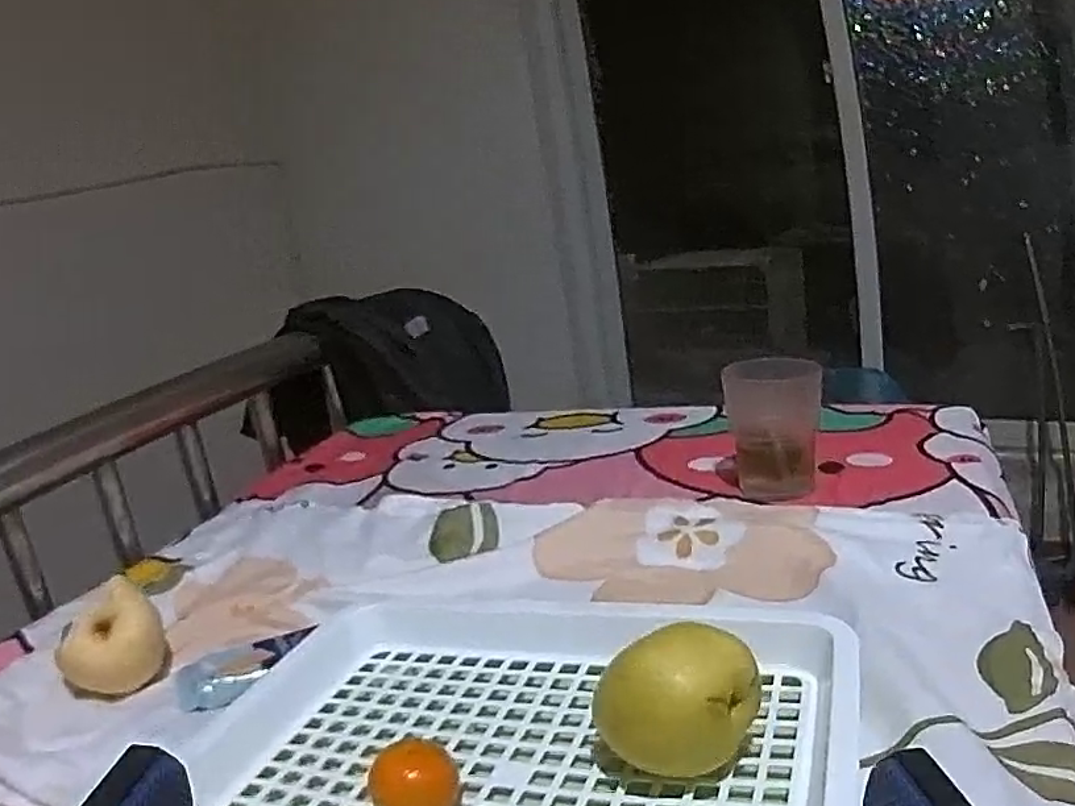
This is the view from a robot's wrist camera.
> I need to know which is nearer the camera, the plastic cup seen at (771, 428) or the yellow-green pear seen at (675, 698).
The yellow-green pear
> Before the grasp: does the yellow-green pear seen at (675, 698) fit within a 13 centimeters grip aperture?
Yes
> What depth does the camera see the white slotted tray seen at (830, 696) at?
About 36.2 centimeters
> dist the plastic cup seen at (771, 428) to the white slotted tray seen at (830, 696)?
About 33.5 centimeters
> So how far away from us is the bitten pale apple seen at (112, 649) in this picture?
About 48.9 centimeters
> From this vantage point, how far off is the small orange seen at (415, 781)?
About 33.6 centimeters
